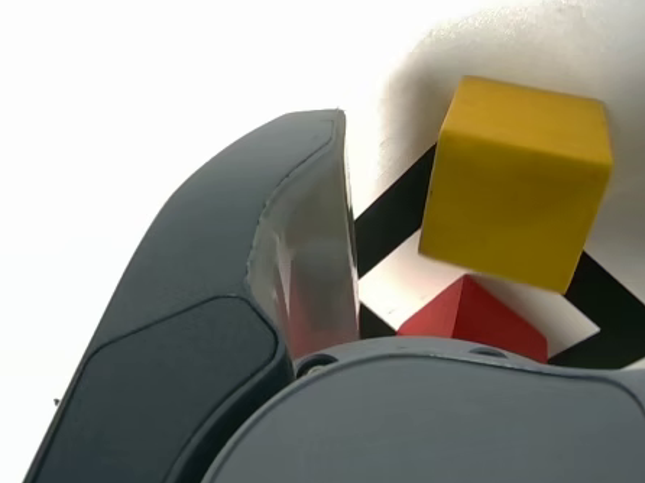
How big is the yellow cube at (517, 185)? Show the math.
True size ≈ 5.3 cm
Edges: (495, 276), (540, 92)
Apparent size = √((540 - 495)² + (276 - 92)²) = 189 px
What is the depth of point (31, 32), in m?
0.21
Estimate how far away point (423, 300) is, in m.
0.21
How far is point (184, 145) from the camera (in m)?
0.22
